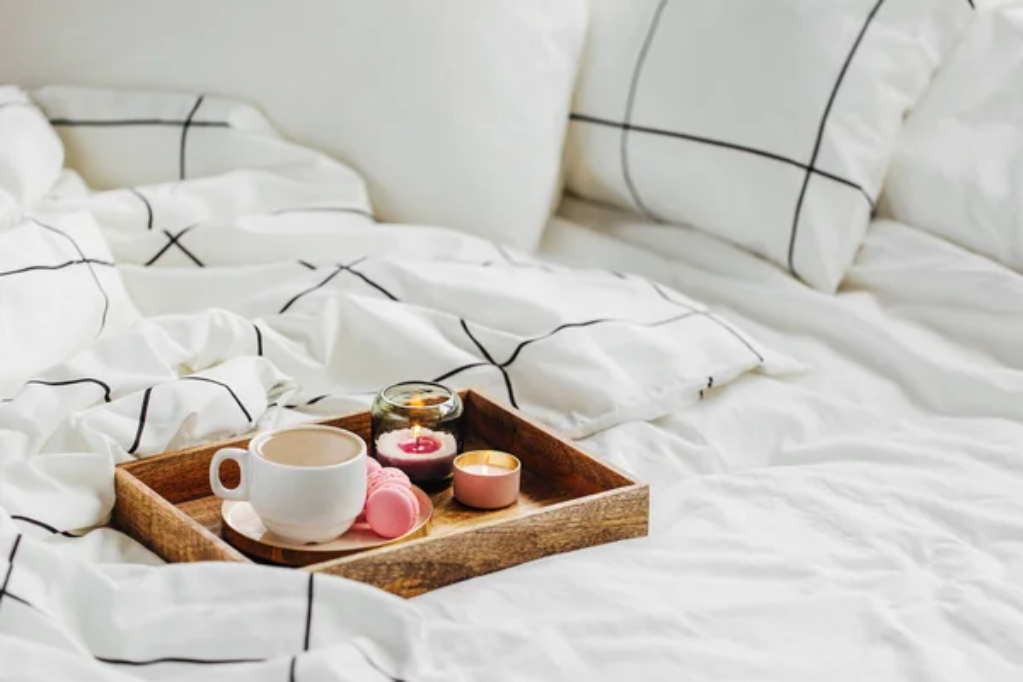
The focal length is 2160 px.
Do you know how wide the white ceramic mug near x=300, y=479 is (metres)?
0.1
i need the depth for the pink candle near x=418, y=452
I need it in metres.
1.7
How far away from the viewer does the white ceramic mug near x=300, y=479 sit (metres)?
1.5
